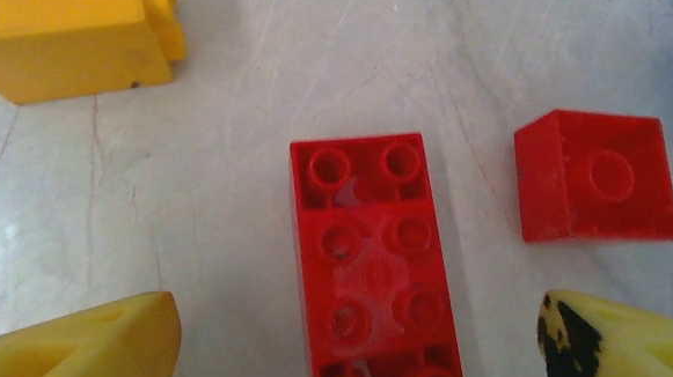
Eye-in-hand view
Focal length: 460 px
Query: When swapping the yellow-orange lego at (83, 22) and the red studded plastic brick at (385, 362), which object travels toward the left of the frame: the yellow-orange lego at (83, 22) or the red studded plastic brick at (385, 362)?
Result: The red studded plastic brick.
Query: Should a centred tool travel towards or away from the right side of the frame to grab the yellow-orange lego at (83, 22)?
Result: Away from.
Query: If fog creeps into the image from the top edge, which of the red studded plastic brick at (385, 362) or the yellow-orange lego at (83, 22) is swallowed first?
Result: The yellow-orange lego.
